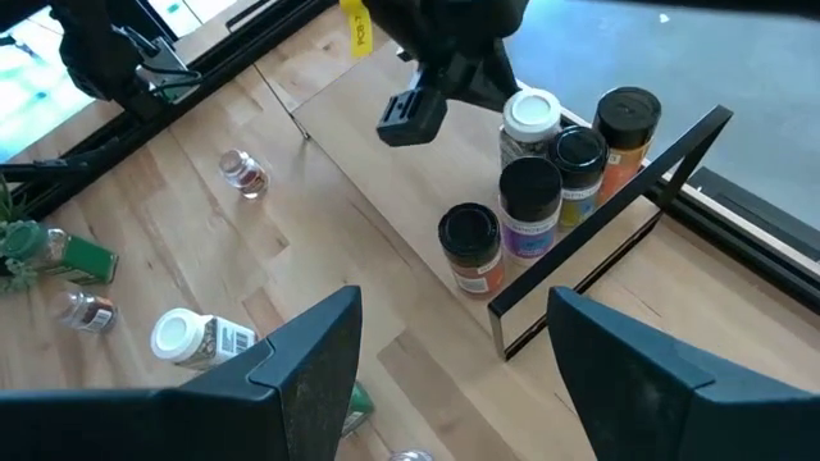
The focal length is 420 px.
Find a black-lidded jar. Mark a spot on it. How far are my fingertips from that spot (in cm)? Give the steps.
Where the fingertips would meet: at (458, 303), depth: about 10.9 cm
Black-lidded jar: at (468, 224), depth: about 30.2 cm
Forward = object depth - fingertip depth = 30.2 - 10.9 = 19.3 cm
Right of the fingertips: about 2.6 cm
Down from the fingertips: about -2.4 cm
Distance = sqrt(forward^2 + right^2 + down^2) = sqrt(19.3^2 + 2.6^2 + (-2.4)^2) = 19.6 cm
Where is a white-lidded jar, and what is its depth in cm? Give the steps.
Position in the image: (197, 341)
Edge pixels: (195, 368), (209, 315)
Span in the image = sqrt((209 - 195)^2 + (368 - 315)^2) = 55 px
Physical span: about 5.0 cm
Depth = focal length * physical span / span in the image = 420 * 5.0 / 55 = 38.2 cm
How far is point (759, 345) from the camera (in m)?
0.356
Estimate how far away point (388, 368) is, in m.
0.417
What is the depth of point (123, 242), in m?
0.575
